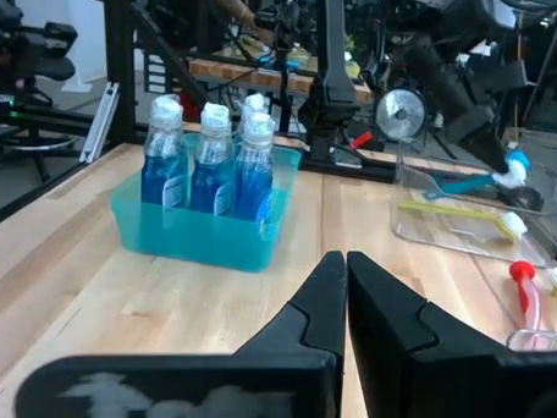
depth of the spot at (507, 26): 0.43 m
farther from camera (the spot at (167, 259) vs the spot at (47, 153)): the spot at (47, 153)
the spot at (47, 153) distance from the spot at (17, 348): 2.59 m
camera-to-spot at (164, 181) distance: 0.42 m
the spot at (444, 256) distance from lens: 0.52 m
